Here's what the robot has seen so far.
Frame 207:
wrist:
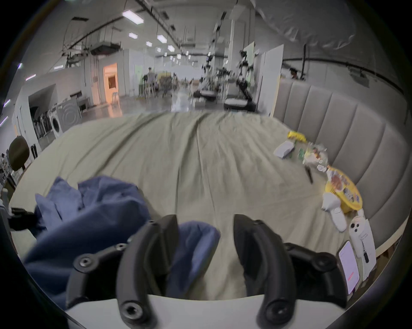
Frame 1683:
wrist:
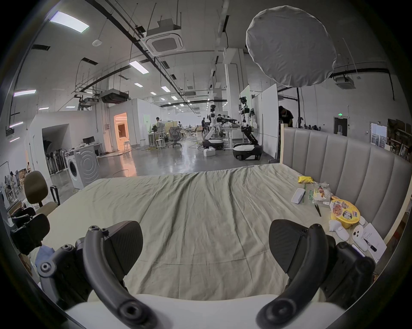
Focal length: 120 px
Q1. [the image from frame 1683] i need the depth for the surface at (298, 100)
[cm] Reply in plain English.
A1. The surface at (298, 100) lies at roughly 104 cm from the camera.

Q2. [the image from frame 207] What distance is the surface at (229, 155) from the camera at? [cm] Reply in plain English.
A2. Along the camera's viewing axis, the surface at (229, 155) is 39 cm out.

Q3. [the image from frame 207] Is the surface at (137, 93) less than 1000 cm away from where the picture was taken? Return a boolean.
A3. True

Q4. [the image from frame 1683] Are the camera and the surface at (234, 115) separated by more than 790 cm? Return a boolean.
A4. False

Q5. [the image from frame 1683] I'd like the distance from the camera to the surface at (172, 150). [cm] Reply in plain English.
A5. The surface at (172, 150) is at a depth of 488 cm.

